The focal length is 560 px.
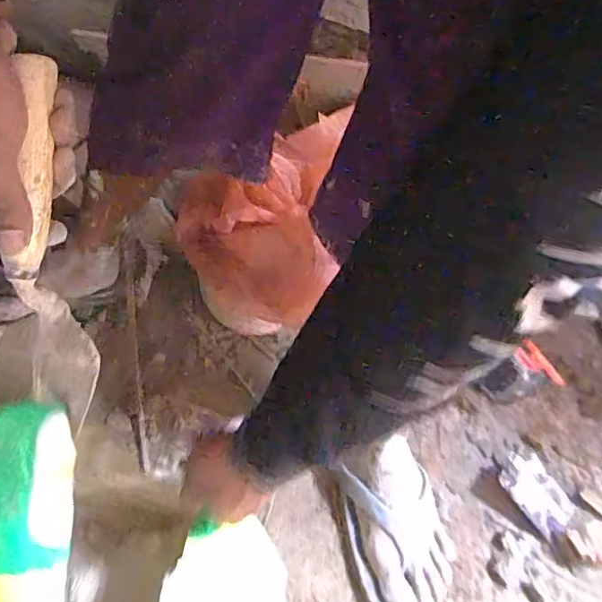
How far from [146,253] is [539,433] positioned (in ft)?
2.112

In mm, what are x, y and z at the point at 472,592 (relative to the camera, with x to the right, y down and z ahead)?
(187, 337, 789)

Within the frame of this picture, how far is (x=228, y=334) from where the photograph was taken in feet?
2.981

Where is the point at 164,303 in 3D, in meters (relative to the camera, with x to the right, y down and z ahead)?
(-0.230, 0.000, 0.903)

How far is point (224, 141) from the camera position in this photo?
0.637 m

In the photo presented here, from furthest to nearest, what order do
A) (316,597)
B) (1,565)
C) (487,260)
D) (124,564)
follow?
(316,597) > (124,564) > (1,565) > (487,260)

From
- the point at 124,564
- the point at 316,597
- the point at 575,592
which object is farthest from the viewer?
the point at 575,592

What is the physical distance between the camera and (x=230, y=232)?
30.44 inches

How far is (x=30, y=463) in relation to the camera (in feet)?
1.073

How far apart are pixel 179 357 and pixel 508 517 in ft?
1.593

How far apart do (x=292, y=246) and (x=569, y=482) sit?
0.492m

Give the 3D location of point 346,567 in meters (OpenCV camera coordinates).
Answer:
(0.040, 0.309, 0.750)

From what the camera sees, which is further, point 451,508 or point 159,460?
point 451,508

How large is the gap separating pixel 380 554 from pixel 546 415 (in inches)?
14.58

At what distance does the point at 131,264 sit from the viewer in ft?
2.960

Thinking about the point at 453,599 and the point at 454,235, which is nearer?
the point at 454,235

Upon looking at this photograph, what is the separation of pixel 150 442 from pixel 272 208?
1.192 feet

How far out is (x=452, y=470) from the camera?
0.880 metres

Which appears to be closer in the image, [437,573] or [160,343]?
[437,573]

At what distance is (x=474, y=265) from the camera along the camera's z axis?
29.0 cm

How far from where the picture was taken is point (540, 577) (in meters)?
0.824

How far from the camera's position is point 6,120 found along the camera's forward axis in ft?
0.841

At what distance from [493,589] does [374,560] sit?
158 mm
